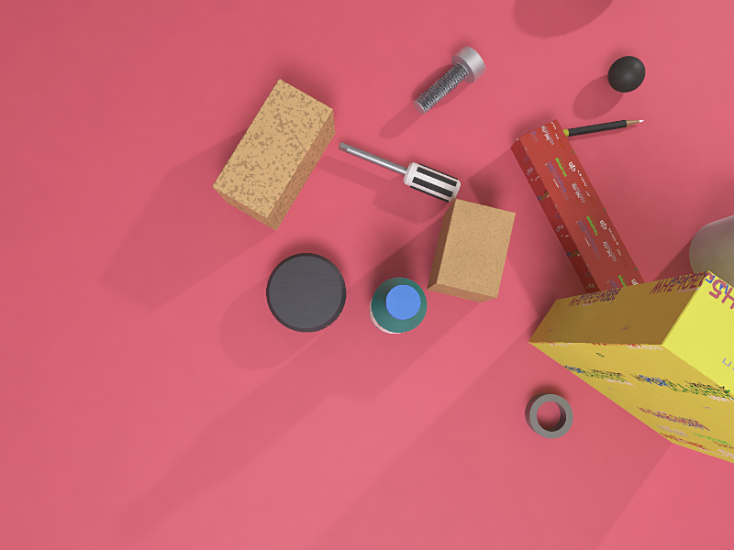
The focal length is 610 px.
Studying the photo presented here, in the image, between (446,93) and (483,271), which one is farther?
(446,93)

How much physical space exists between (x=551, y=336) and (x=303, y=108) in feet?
1.121

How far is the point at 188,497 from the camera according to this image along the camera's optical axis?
66.1 cm

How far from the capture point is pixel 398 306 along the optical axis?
533 mm

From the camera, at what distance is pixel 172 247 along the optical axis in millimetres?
688

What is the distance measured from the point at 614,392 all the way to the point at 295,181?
396 mm

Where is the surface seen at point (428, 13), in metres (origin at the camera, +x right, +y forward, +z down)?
(0.072, 0.723, -0.308)

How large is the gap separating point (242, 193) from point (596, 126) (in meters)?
0.407

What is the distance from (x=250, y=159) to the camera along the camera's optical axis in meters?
0.622

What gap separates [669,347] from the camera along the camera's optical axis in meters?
0.387

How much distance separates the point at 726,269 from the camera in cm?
64.0

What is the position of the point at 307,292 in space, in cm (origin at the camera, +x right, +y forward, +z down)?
(-6.3, 65.1, 1.9)

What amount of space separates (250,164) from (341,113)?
0.145 metres

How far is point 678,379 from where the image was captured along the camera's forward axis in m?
0.435

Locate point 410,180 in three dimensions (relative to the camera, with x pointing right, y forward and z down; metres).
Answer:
(0.048, 0.678, -0.105)

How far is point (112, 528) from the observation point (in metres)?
0.656

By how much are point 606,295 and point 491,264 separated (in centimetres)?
11.5

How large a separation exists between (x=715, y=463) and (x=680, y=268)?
0.715 ft

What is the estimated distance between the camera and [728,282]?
2.144 ft

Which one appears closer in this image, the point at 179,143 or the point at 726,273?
the point at 726,273
